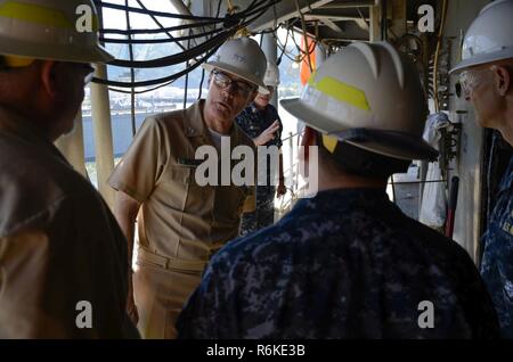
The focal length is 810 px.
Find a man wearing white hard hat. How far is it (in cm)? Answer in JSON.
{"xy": [348, 229], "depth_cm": 166.3}
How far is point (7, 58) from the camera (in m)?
1.66
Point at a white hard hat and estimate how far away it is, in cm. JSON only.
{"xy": [367, 103], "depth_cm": 173.4}
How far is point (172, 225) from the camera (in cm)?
252.8
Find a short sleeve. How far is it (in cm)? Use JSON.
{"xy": [141, 162], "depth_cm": 251.0}
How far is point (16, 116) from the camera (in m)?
1.64
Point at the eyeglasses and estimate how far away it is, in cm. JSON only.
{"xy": [235, 84], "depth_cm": 268.0}
